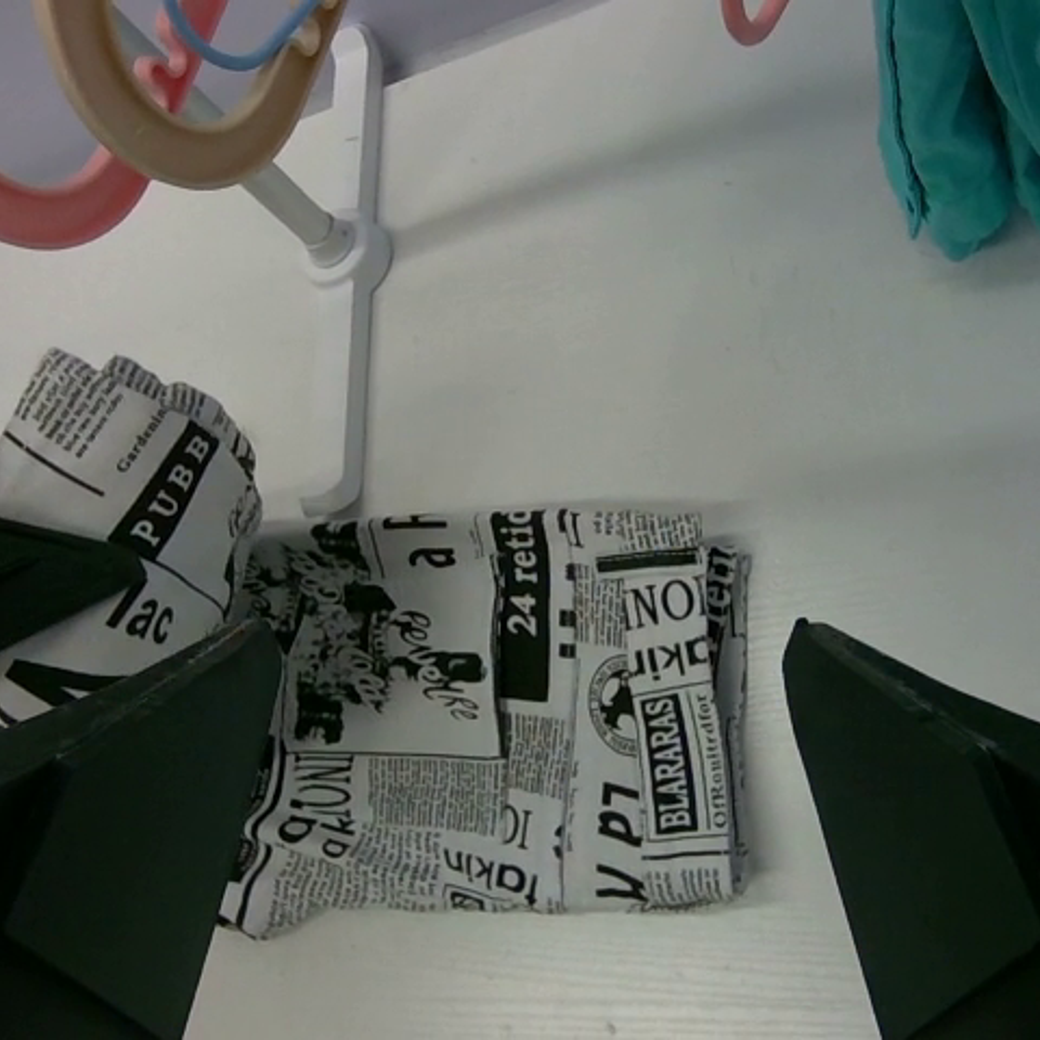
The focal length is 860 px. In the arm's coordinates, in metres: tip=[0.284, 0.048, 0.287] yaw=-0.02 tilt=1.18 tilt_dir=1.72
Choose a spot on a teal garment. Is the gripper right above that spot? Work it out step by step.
Teal garment: pixel (1012, 98)
Going straight down, the gripper lands at: (772, 722)
Error right in the picture ≈ 0.118 m
Error up in the picture ≈ 0.198 m
Picture right, in the arm's axes = (cos(yaw), sin(yaw)) = (cos(-0.02), sin(-0.02)) = (1.000, -0.020)
Picture up, in the arm's axes = (-sin(yaw), cos(yaw)) = (0.020, 1.000)
Move = error right × picture right + error up × picture up = 0.118 × (1.000, -0.020) + 0.198 × (0.020, 1.000) = (0.122, 0.196) m
Target = tip + move = (0.284, 0.048) + (0.122, 0.196) = (0.406, 0.244) m
Length of the move = √(0.122² + 0.196²) = 0.231 m
Lined up (within 0.02 m)? 0.231 ≥ 0.02, so no
